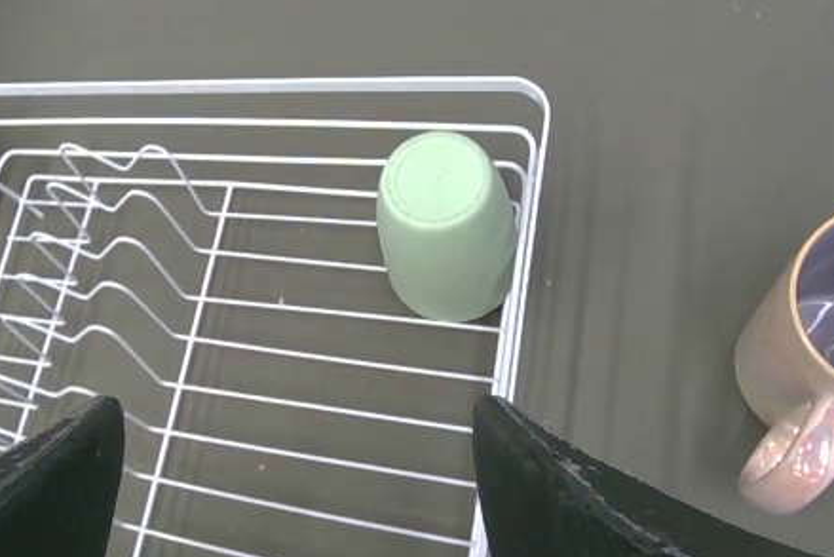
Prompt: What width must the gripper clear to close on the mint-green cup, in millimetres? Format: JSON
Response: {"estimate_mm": 68}

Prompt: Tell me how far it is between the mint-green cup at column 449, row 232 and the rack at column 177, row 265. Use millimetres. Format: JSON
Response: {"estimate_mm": 235}

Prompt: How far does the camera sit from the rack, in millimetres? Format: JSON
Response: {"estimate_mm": 517}

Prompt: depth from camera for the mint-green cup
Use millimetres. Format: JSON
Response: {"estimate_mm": 341}

